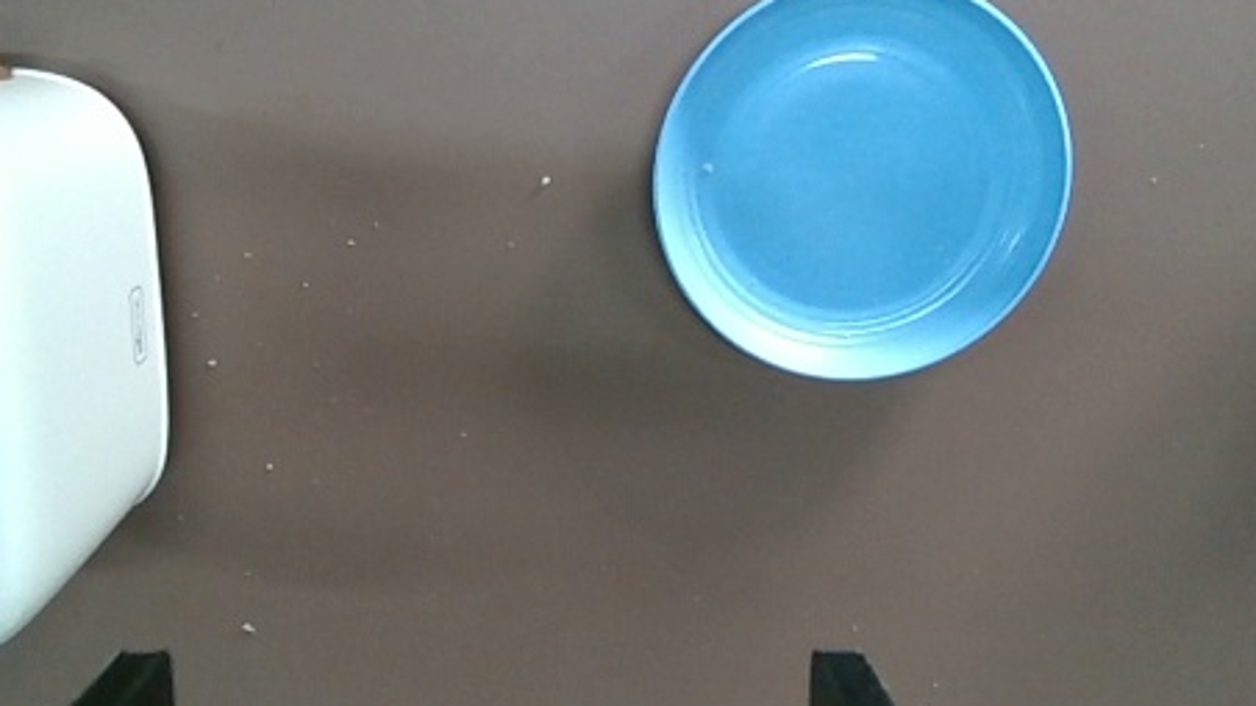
The blue plate at pixel (868,154) measures 20 centimetres across.
The distance from the camera to the blue plate at pixel (868,154) is 53 centimetres.
